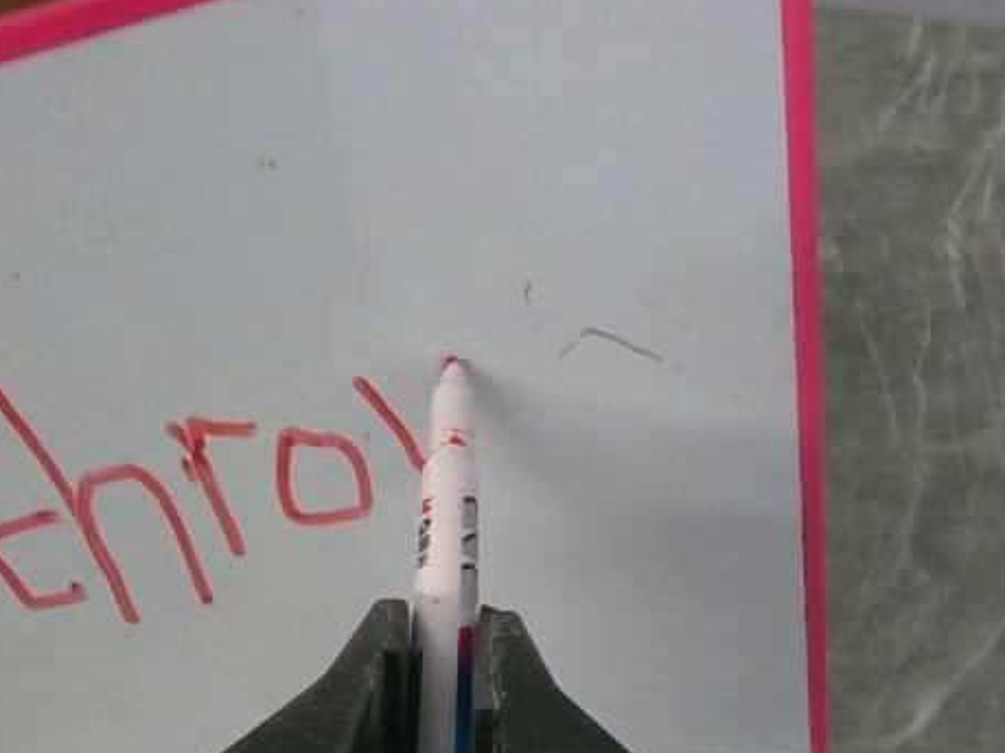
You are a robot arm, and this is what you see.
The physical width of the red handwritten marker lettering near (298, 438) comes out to 0.02m.
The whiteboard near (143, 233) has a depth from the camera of 0.16m.
